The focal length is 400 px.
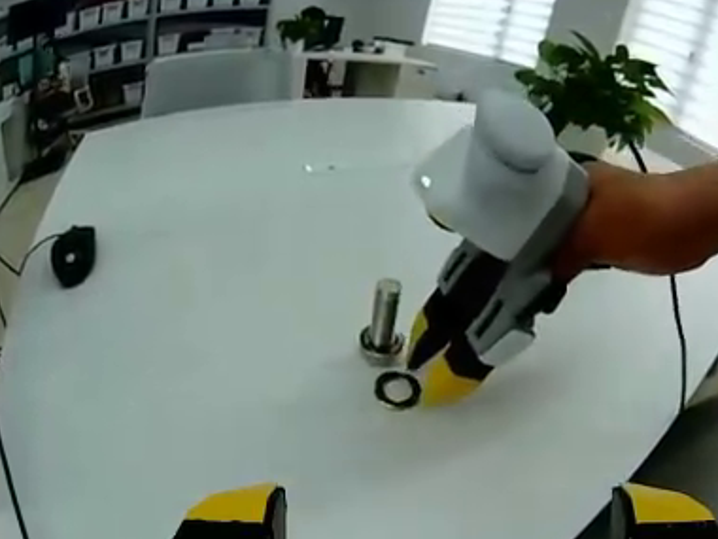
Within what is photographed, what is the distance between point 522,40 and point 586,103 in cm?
285.1

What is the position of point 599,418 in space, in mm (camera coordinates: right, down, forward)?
(197, 122, 270)

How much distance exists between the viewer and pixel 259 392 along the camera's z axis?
10.99 inches

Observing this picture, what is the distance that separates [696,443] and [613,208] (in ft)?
1.132

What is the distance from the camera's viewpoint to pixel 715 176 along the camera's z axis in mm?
145

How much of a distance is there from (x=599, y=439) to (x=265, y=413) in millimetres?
259

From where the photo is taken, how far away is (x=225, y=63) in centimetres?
102.2

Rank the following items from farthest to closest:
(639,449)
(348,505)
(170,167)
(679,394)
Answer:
(170,167), (679,394), (639,449), (348,505)

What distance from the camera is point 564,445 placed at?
0.249 meters

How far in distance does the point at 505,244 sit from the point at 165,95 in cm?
112.6

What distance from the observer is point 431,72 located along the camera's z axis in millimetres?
3116

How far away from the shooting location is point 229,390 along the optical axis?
0.278 meters

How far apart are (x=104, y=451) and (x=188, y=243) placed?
0.874 feet

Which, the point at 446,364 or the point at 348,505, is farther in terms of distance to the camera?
the point at 446,364

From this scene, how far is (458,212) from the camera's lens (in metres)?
0.189

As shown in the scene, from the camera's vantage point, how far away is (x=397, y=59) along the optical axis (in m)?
2.954

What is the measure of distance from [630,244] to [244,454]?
0.264 m

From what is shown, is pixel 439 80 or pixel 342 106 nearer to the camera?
pixel 342 106

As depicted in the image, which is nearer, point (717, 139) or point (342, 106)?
point (342, 106)

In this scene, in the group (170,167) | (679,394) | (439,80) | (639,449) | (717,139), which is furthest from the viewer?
(439,80)

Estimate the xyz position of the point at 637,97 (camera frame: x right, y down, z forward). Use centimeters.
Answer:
(68.0, -47.6, 77.8)

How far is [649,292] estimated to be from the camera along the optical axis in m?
0.445

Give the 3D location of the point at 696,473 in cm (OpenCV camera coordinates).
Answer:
(34.8, 21.0, 26.6)
